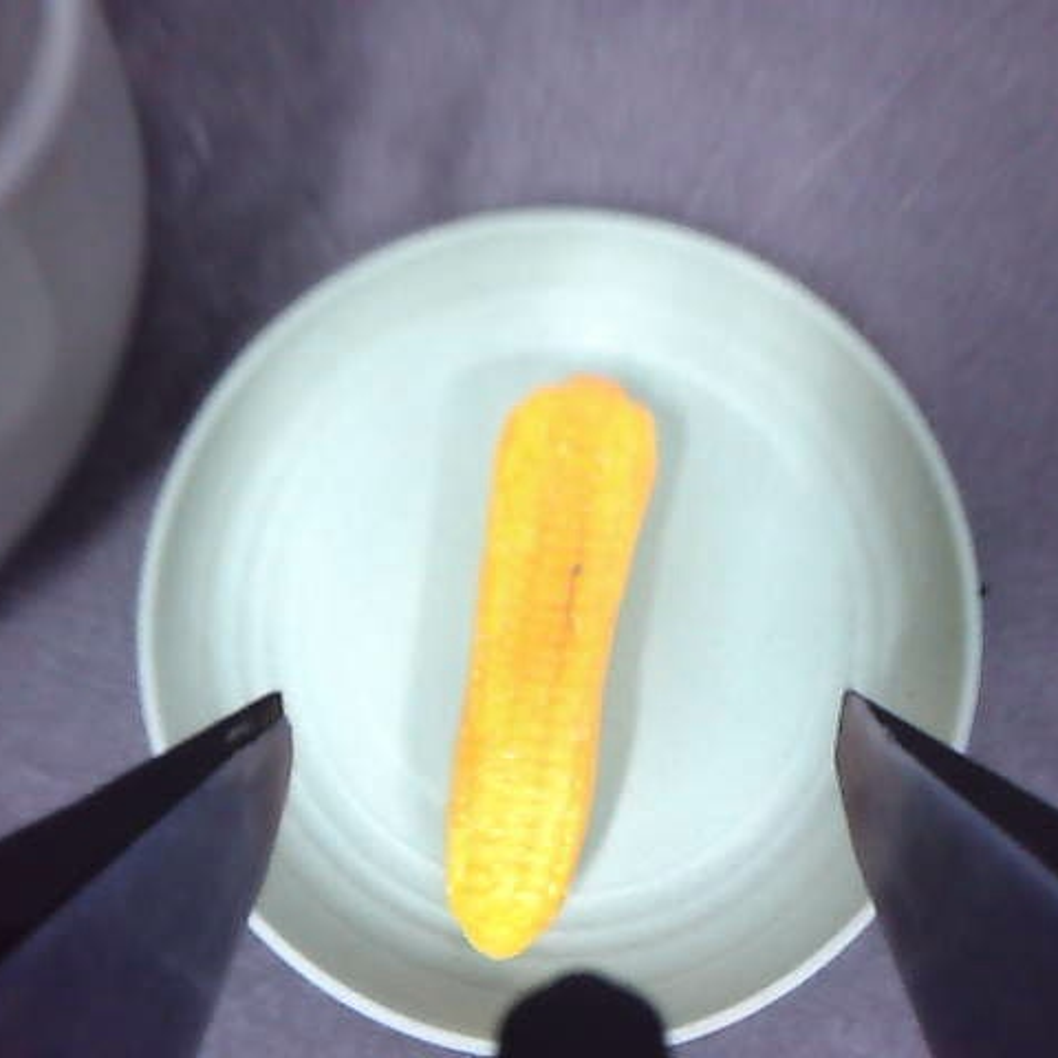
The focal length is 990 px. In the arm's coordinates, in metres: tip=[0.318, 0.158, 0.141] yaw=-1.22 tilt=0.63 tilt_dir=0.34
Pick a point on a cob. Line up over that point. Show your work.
Cob: pixel (552, 662)
Spot straight below the gripper: (558, 745)
Gap right in the image ≈ -0.002 m
Gap up in the image ≈ 0.018 m
Image right, in the arm's axes = (cos(yaw), sin(yaw)) = (cos(-1.22), sin(-1.22)) = (0.344, -0.939)
Image up, in the arm's axes = (-sin(yaw), cos(yaw)) = (0.939, 0.344)
Move = gap right · image right + gap up · image up = -0.002 · (0.344, -0.939) + 0.018 · (0.939, 0.344) = (0.016, 0.008) m
Target = tip + move = (0.318, 0.158) + (0.016, 0.008) = (0.334, 0.166) m
Length of the move = √(0.016² + 0.008²) = 0.018 m
Lined up before moving (within 0.02 m)? 0.018 < 0.02, so yes
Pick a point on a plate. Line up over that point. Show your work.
Plate: pixel (814, 463)
Spot straight below the gripper: (558, 745)
Gap right in the image ≈ 0.066 m
Gap up in the image ≈ 0.075 m
Image right, in the arm's axes = (cos(yaw), sin(yaw)) = (cos(-1.22), sin(-1.22)) = (0.344, -0.939)
Image up, in the arm's axes = (-sin(yaw), cos(yaw)) = (0.939, 0.344)
Move = gap right · image right + gap up · image up = 0.066 · (0.344, -0.939) + 0.075 · (0.939, 0.344) = (0.093, -0.036) m
Target = tip + move = (0.318, 0.158) + (0.093, -0.036) = (0.411, 0.122) m
Length of the move = √(0.093² + (-0.036)²) = 0.100 m
Lined up before moving (within 0.02 m)? 0.100 ≥ 0.02, so no
